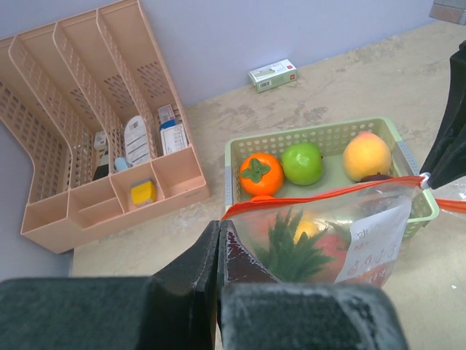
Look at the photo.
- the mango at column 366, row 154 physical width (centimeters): 7.5
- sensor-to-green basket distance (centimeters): 52.6
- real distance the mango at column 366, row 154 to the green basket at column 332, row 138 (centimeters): 8.3
